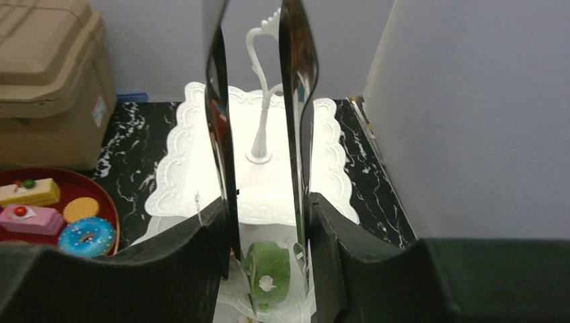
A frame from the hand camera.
If a hook dragged the blue doughnut horizontally until it lined up with the picture's centre, would it move right or left?
[A] left [B] right
B
Pushed sideways the long way to the frame's border, which border does the blue doughnut hit, left or right?
[A] right [B] left
A
